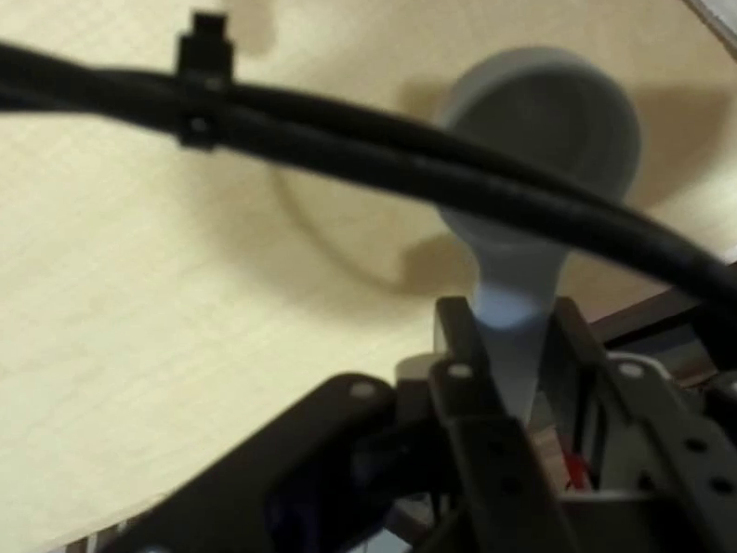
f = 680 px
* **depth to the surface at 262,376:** 45cm
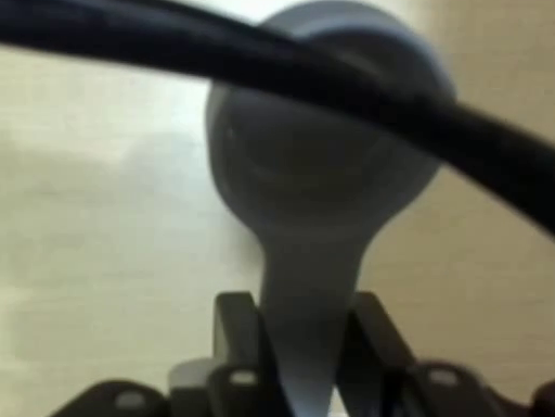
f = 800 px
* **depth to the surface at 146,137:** 36cm
